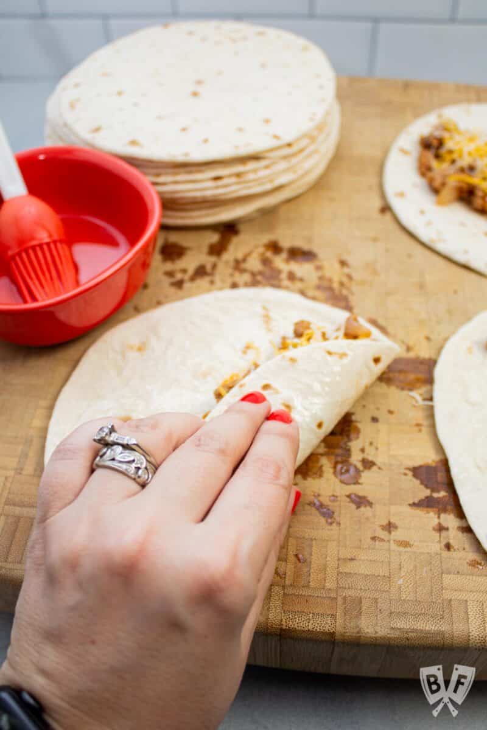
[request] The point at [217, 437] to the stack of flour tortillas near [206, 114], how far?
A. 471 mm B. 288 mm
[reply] B
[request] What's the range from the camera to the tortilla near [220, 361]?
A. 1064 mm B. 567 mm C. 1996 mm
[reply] B
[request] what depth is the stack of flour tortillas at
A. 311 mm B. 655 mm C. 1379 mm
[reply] B
